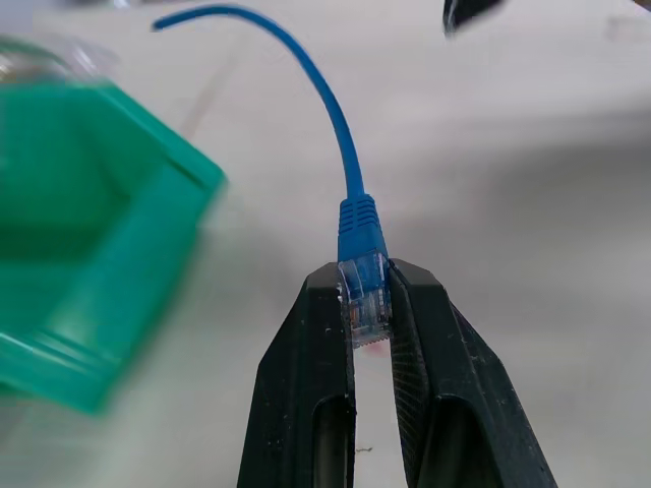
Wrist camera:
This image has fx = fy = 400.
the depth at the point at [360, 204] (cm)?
approx. 10.7 cm
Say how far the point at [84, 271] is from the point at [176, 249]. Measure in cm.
approx. 3.6 cm
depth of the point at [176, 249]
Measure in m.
approx. 0.167 m
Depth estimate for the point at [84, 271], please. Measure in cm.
approx. 14.0 cm
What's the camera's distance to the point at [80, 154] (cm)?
approx. 18.1 cm
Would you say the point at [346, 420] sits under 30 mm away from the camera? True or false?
false
